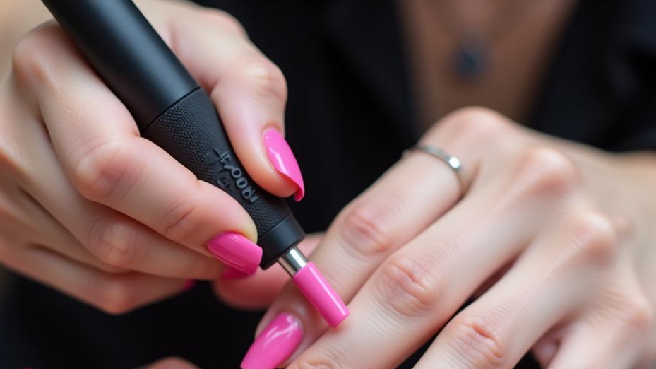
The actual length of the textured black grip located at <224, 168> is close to 3.9 cm.
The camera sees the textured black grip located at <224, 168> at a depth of 25.2 cm.
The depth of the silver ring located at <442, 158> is 29.0 cm.
